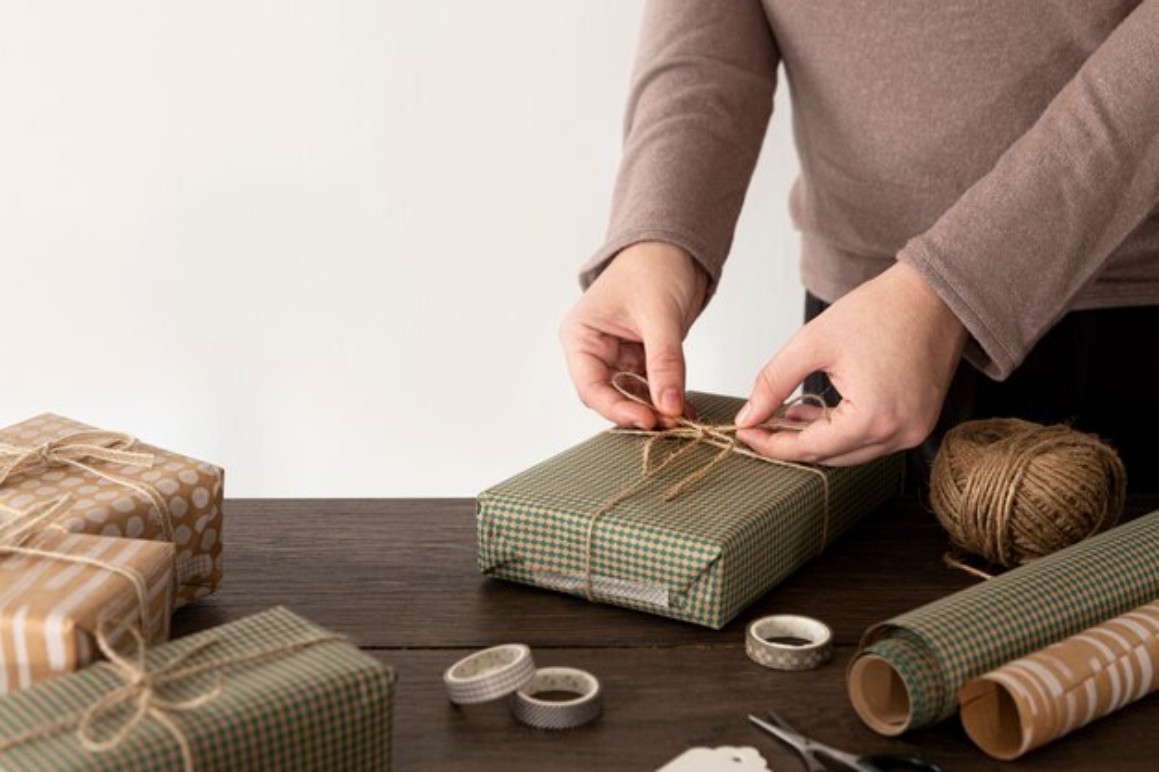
Quick check: the ball of twine located at (1024,487) wider than 0.19ft? Return JSON.
=> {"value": true}
How much distance separates the camera from the ball of twine located at (1024,487) in feet? Return JSON.
=> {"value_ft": 4.3}
